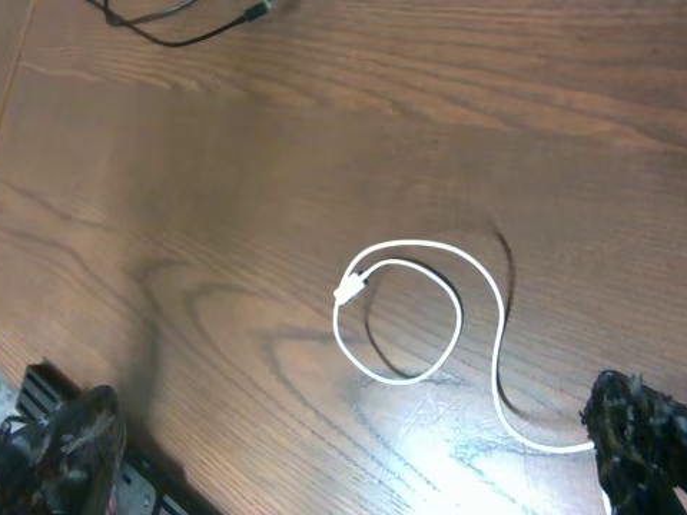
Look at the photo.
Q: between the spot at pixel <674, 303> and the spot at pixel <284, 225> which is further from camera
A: spot at pixel <284, 225>
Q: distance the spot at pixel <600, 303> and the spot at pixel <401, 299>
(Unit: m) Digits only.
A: 0.134
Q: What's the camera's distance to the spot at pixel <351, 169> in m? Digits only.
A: 0.394
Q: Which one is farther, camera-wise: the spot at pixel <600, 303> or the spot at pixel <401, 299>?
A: spot at pixel <401, 299>
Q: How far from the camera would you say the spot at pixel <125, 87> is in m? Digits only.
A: 0.596
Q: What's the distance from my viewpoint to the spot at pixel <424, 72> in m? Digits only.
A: 0.370
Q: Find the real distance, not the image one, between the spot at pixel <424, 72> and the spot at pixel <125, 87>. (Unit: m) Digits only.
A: 0.420
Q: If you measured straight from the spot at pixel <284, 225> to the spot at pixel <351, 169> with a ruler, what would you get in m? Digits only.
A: 0.082
